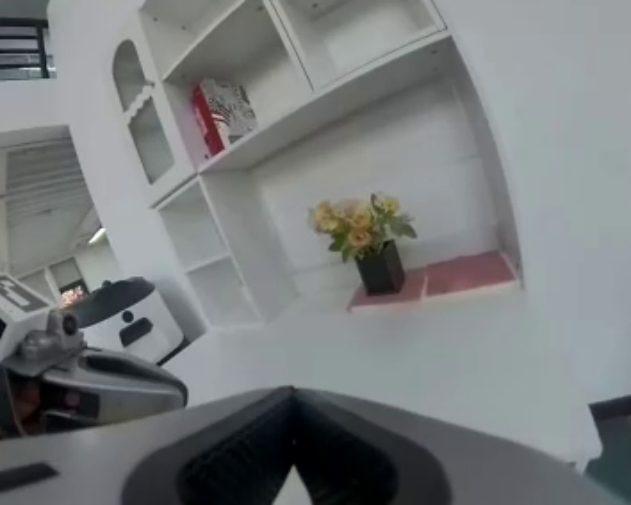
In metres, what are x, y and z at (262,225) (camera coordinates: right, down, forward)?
(-0.181, -0.093, 0.912)

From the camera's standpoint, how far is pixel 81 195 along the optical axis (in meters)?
3.014

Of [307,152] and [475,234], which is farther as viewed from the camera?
[307,152]

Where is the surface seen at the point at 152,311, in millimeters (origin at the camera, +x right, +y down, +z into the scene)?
(-764, 274, 1127)

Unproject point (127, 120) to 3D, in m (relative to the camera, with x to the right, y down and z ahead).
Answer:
(-0.647, -0.466, 0.768)

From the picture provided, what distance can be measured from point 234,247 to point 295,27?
0.594 meters

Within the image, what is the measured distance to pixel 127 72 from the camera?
772mm

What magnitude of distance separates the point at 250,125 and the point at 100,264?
265.12 inches

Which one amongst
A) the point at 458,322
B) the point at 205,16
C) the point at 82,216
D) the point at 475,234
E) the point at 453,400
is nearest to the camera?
the point at 453,400

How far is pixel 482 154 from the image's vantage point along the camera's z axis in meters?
0.585

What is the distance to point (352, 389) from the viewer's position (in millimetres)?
425

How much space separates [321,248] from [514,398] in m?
0.708

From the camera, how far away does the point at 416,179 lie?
71.4 cm

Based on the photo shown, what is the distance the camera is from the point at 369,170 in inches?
30.01

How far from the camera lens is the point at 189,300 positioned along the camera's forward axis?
52.58 inches

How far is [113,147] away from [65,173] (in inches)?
74.99

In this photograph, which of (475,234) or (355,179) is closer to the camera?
(475,234)

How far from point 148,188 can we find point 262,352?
0.671 meters

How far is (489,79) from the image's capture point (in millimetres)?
553

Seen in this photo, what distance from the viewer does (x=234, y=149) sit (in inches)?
25.98

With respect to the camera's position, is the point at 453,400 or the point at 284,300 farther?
the point at 284,300

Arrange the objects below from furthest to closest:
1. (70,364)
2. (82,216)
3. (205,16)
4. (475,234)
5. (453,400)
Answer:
(82,216) → (205,16) → (475,234) → (453,400) → (70,364)

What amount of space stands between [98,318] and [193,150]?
2.643 feet
